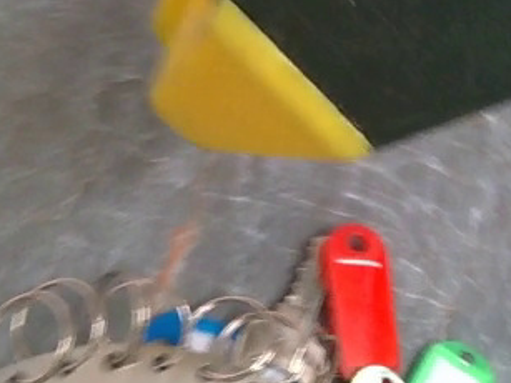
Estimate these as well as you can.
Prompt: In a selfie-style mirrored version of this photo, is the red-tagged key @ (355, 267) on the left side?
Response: yes

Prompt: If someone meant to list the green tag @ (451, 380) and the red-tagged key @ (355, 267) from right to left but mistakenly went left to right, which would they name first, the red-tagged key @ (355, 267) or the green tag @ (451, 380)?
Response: the red-tagged key

